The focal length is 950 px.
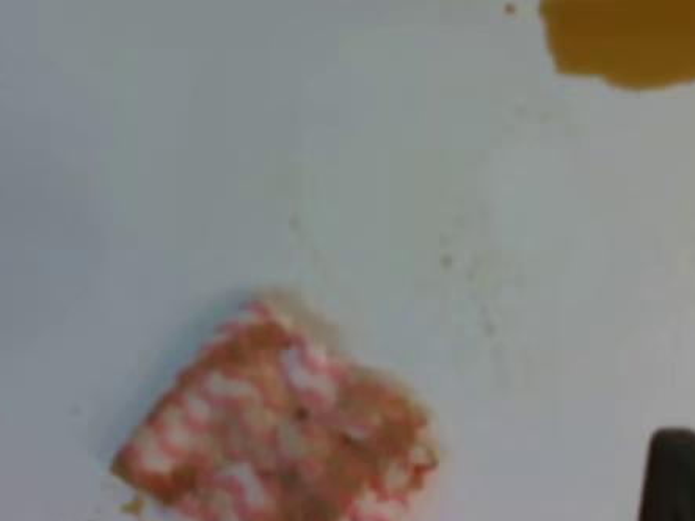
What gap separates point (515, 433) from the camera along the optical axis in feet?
1.173

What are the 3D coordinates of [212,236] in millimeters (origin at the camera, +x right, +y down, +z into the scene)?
(-59, -11, 413)

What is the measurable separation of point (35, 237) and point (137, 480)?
12.5cm

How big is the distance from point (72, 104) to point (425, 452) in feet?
0.777

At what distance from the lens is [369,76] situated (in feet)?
1.396

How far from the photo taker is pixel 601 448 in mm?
349

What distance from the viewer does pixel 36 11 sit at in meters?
0.477

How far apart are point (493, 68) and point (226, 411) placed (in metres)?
0.185

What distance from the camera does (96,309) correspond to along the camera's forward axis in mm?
413

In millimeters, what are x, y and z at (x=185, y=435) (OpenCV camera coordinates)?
(-65, 70, 381)

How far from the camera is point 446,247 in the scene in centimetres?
38.9

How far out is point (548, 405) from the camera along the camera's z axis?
359 mm

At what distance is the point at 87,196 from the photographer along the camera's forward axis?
0.434 meters

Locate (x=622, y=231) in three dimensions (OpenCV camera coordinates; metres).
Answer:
(0.107, -0.011, 0.376)

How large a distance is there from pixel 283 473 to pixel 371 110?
16.1cm

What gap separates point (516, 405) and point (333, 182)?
12.2 centimetres

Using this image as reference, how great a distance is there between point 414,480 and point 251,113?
0.589 ft

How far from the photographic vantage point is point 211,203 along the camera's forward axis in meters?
0.419
